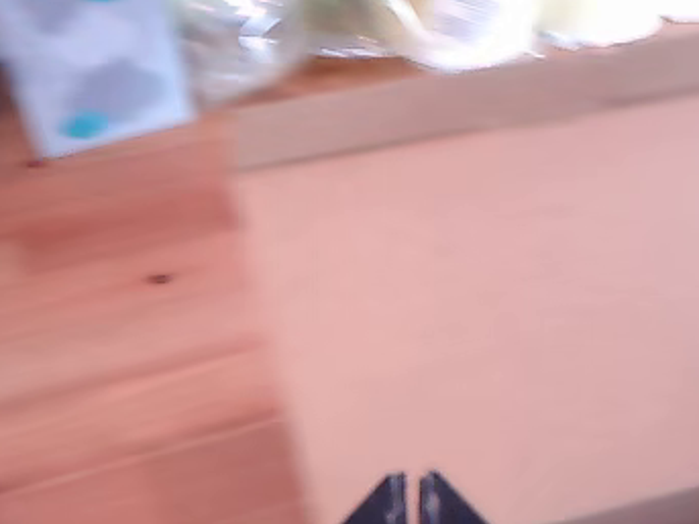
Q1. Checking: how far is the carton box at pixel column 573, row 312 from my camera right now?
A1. Roughly 31.0 cm.

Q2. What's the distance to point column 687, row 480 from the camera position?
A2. Roughly 29.7 cm.

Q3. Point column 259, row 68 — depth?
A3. Roughly 63.8 cm.

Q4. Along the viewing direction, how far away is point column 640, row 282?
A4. Roughly 31.6 cm.

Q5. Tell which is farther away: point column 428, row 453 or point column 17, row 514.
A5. Point column 17, row 514.

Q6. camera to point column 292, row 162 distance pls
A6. Roughly 31.1 cm.

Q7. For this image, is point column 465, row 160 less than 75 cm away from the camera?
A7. Yep.

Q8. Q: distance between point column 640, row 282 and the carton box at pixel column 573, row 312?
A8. Roughly 2.8 cm.

